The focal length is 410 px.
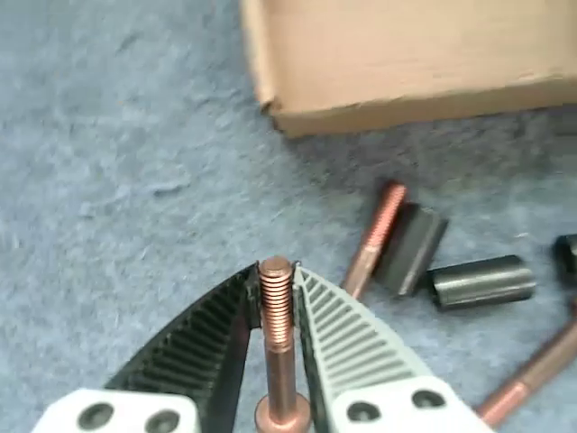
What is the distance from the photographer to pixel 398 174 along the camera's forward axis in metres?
0.170

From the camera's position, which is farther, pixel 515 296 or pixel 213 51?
pixel 213 51

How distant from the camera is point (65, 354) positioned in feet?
0.607

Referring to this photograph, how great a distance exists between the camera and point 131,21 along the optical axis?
181 mm

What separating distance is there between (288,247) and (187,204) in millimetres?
48

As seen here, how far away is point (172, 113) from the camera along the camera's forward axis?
17.9 cm

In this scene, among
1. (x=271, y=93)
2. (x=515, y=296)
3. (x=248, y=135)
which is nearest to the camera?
(x=271, y=93)

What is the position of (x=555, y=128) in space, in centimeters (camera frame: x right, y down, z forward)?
(10.8, -3.5, 16.4)

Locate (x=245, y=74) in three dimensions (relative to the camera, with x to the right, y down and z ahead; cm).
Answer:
(-1.8, -6.2, 17.6)

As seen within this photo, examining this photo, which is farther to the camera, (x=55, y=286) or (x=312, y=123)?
(x=55, y=286)

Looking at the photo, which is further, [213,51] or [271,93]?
[213,51]

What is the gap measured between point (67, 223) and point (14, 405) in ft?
0.292

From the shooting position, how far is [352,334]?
0.093 meters

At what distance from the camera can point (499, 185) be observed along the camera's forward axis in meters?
0.166

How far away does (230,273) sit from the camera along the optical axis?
6.97 inches

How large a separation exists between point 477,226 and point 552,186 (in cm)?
3.3

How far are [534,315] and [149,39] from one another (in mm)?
200

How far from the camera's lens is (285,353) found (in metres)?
0.122

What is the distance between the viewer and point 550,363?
0.511ft

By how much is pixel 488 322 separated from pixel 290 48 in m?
0.140

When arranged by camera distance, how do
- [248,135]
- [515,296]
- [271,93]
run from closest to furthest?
[271,93] → [515,296] → [248,135]

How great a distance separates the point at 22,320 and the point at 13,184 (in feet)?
0.205

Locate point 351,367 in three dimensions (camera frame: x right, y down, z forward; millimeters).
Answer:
(13, 31, 83)
